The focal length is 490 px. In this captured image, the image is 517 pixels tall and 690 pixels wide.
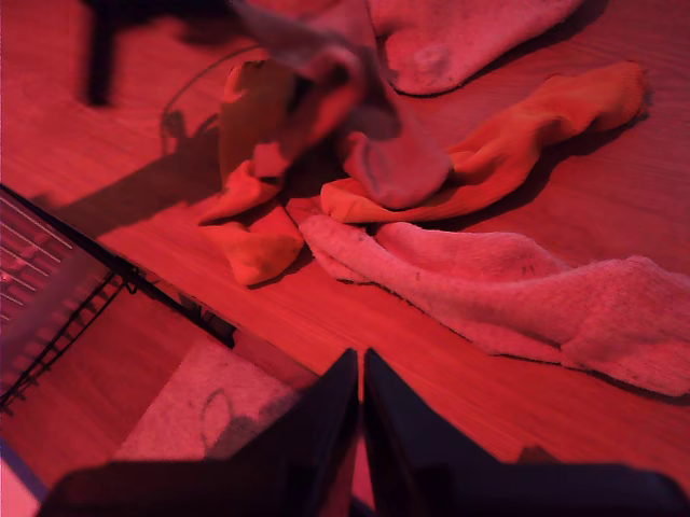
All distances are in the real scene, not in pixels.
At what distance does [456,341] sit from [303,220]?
13.8cm

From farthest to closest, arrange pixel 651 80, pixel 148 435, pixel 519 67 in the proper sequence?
1. pixel 148 435
2. pixel 519 67
3. pixel 651 80

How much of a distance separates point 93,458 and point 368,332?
1.136 meters

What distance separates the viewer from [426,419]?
0.300ft

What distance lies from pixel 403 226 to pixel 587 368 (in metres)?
0.115

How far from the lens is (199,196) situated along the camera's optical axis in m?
0.382

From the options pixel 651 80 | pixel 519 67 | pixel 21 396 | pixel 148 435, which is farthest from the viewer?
pixel 21 396

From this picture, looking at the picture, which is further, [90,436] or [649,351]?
[90,436]

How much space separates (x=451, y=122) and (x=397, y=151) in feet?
0.214

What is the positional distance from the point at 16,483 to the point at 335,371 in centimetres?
28.4

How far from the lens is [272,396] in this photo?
1.098 m

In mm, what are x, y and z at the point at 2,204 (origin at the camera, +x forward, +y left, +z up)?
(1085, 776, 126)

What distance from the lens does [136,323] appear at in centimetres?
132.0

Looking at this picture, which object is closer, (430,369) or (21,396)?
(430,369)

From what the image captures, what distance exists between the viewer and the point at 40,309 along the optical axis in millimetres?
1267

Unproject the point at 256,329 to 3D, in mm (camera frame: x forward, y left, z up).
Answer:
(310, 61, -43)

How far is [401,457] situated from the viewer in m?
0.079

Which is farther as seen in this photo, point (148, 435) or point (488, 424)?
point (148, 435)

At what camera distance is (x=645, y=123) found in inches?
12.32

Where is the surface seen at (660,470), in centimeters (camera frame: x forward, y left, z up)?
(22.0, -13.9, -9.4)

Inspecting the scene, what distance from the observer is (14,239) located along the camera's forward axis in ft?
3.732

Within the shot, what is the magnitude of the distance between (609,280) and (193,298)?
25.7 centimetres

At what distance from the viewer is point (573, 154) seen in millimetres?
315
